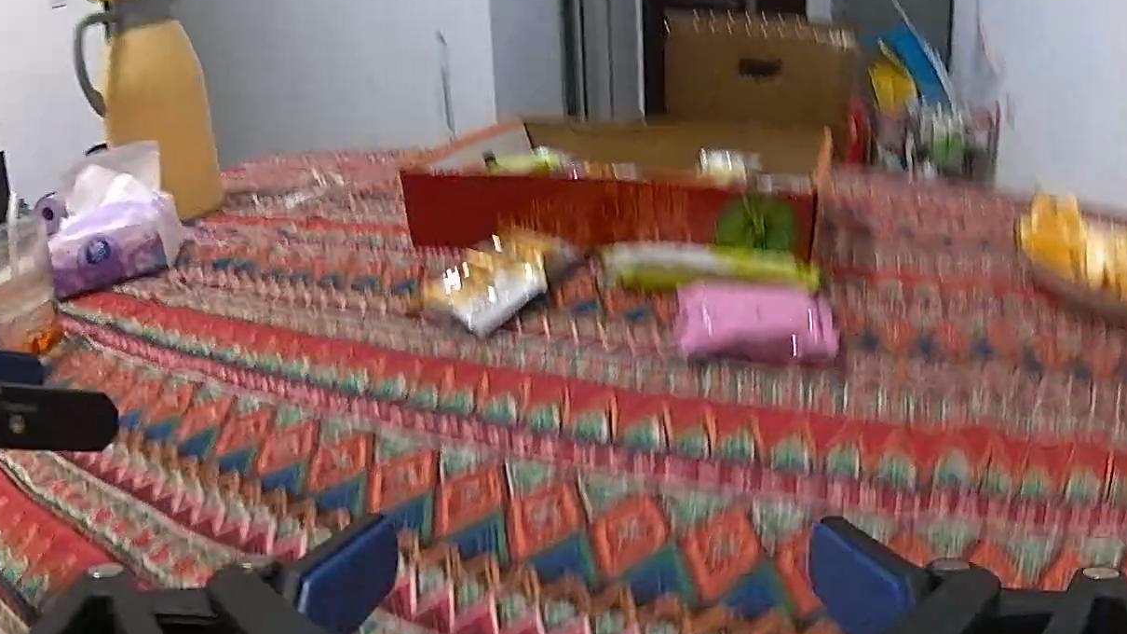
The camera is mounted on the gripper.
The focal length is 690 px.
Judging by the photo, is the yellow thermos jug more to the left or more to the right than the brown box near 461,202? Answer in JSON. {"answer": "left"}
To get to the pink packet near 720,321 in this view, which way must the yellow thermos jug slide, left or right? Answer in JSON. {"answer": "right"}
In the picture, does the path from the yellow thermos jug to the pink packet go down or up? Answer in JSON. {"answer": "down"}
To reach the purple tissue pack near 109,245, does the pink packet need to go left or right, judging by the image? Answer in JSON. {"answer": "left"}
To drag the brown box near 461,202 across to the pink packet, does it go up or down in the image? Answer in JSON. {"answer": "down"}
Vertically in the frame, which direction is the purple tissue pack from the yellow thermos jug: down or up? Answer in JSON. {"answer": "down"}
in terms of distance from the camera, is the pink packet farther or closer than the yellow thermos jug? Answer in JSON. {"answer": "closer"}
